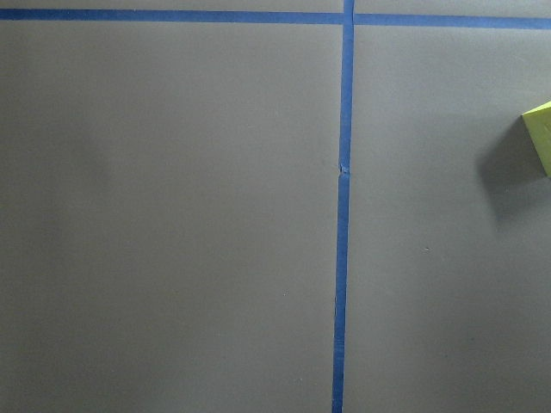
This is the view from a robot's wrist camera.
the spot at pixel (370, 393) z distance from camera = 37 centimeters
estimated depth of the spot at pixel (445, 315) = 37 centimeters
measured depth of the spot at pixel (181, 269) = 36 centimeters
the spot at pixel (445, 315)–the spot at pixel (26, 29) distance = 45 centimeters
